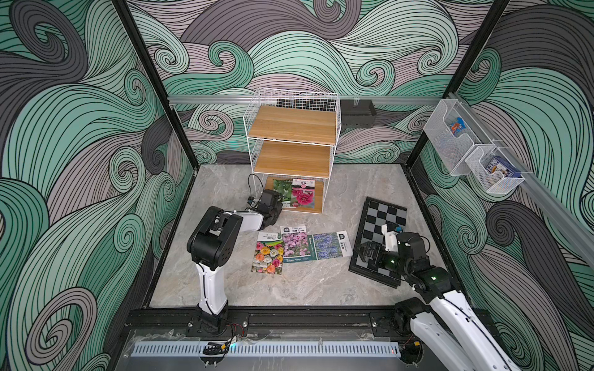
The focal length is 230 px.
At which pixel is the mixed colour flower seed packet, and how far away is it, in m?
(268, 258), 0.897 m
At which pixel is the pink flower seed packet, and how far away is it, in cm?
(298, 246), 92.9 cm
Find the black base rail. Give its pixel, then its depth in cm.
(358, 321), 76.9 cm
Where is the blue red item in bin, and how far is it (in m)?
(456, 127), 0.852 m
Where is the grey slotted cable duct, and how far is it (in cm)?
(378, 348), 71.3 cm
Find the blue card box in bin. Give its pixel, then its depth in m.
(497, 164), 0.682 m
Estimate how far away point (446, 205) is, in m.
0.988
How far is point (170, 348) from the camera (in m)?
0.712
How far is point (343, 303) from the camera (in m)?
0.798
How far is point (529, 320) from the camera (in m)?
0.648
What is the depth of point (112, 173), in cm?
70.4
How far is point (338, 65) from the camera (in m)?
0.880
